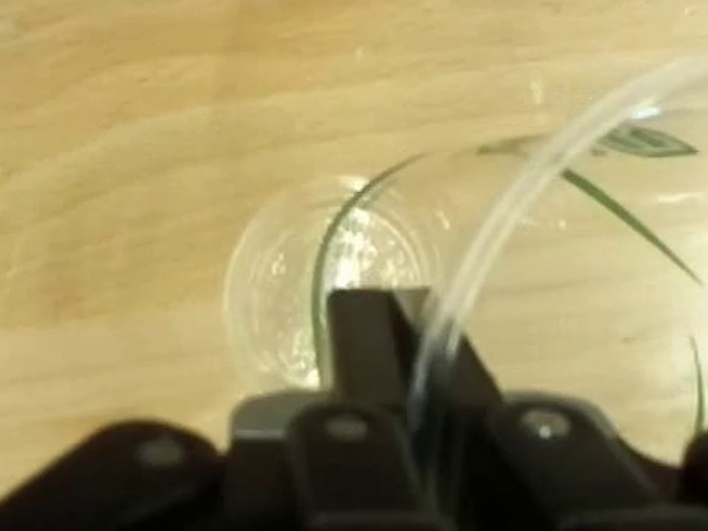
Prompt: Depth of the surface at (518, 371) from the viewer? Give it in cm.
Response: 29.6

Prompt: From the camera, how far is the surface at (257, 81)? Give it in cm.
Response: 26.6

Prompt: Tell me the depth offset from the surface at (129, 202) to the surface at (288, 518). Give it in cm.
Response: -13.9

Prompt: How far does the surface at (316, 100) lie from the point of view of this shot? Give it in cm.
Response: 27.0

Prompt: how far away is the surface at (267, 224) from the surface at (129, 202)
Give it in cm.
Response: 3.1

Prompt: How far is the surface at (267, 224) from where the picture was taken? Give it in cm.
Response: 27.2

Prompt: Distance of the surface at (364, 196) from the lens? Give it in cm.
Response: 27.7

